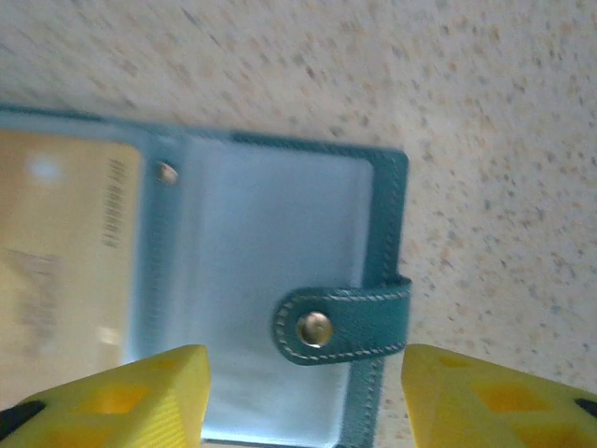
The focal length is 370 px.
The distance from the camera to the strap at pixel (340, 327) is 4 inches.
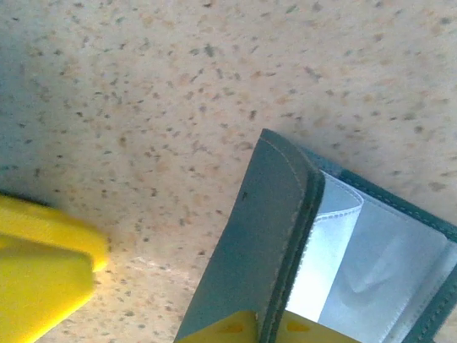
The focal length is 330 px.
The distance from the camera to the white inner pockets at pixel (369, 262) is 5 inches.
